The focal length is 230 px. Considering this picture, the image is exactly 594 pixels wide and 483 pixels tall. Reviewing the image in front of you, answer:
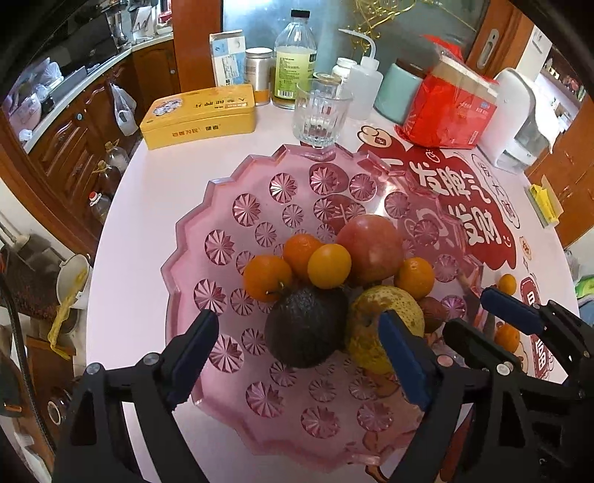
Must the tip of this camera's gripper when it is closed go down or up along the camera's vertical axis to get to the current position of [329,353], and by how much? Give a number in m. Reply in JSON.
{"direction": "down", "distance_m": 0.039}

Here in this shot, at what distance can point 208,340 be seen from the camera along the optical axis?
0.10m

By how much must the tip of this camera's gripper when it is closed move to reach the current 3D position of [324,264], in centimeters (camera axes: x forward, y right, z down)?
(2.7, 2.0, -2.6)

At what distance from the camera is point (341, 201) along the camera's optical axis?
234 millimetres

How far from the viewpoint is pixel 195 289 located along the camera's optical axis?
0.15 metres

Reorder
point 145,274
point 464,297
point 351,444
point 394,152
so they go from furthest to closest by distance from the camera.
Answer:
point 394,152
point 145,274
point 464,297
point 351,444

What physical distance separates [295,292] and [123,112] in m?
1.56

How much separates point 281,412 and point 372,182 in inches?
8.96

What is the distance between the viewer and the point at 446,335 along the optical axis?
0.11 meters

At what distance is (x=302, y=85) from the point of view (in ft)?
1.02

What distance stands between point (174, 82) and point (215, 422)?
6.584ft

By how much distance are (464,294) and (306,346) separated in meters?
0.16

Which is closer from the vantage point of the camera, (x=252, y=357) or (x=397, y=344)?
(x=397, y=344)

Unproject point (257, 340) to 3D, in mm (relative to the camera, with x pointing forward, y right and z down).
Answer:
(169, -30, 70)

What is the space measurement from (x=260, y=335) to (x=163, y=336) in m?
0.10

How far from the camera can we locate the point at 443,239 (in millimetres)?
202

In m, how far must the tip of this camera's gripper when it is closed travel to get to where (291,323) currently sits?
0.02

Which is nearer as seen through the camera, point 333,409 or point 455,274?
point 333,409

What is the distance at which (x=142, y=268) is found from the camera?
0.21m

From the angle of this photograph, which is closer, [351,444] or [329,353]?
[351,444]

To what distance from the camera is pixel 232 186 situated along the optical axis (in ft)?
0.62

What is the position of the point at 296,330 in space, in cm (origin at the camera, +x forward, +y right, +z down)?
(14.3, 0.1, 5.1)

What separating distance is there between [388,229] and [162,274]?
0.603ft

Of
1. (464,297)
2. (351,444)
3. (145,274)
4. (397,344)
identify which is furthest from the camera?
(145,274)

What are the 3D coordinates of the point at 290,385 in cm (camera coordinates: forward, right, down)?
(15.1, -0.4, 10.1)

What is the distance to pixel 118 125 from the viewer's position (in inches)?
36.60

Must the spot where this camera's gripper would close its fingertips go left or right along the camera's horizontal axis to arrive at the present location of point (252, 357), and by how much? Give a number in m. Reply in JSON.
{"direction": "left", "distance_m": 0.032}
